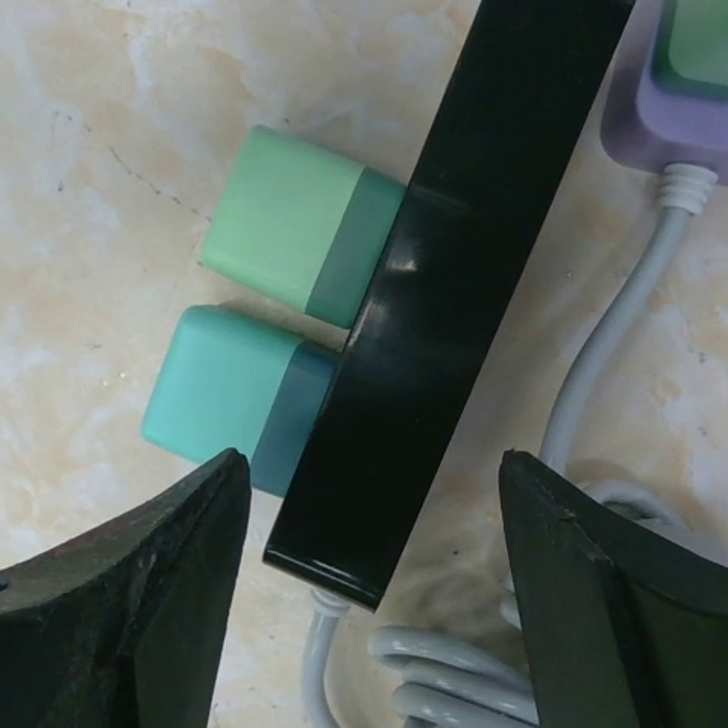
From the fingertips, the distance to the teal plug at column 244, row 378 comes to 4.6 cm.
